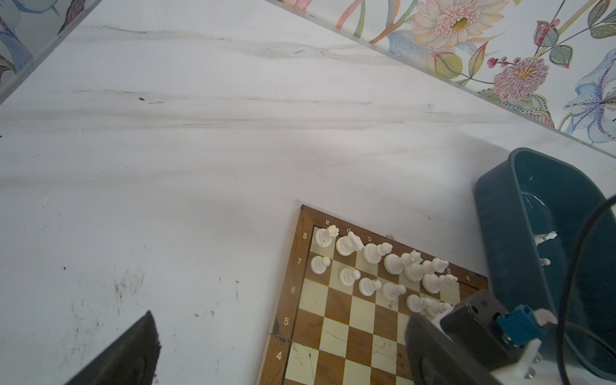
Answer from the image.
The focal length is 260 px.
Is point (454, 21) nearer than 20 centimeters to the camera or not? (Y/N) N
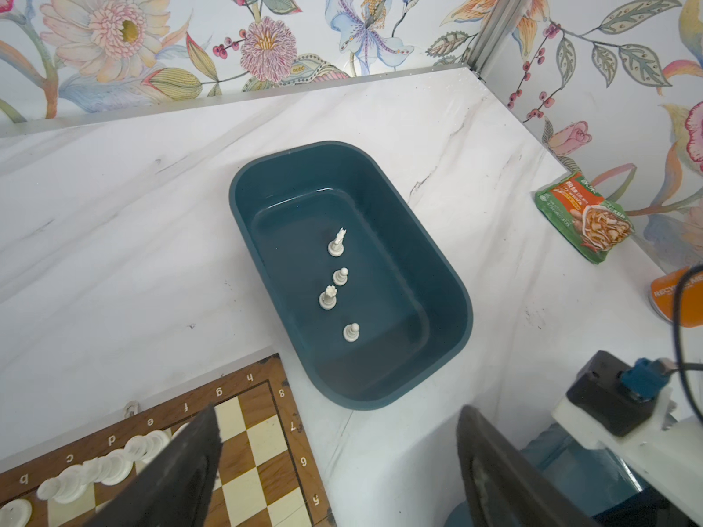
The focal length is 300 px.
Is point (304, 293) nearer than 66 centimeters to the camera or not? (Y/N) Y
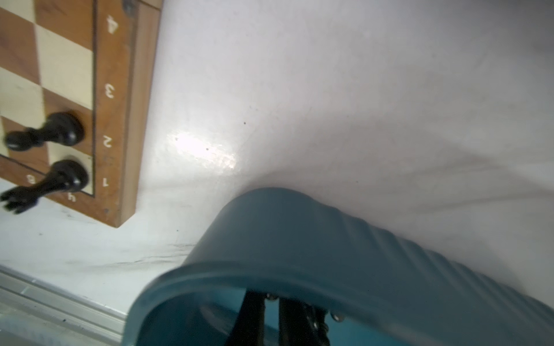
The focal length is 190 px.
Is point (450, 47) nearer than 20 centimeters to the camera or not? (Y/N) Y
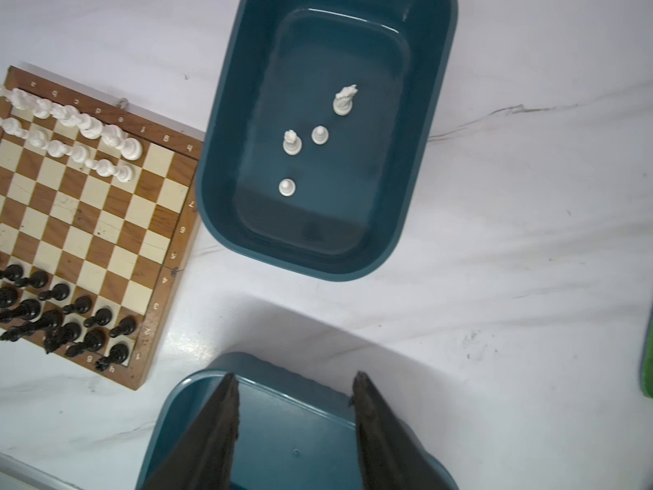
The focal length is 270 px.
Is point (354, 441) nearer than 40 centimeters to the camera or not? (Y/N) Y
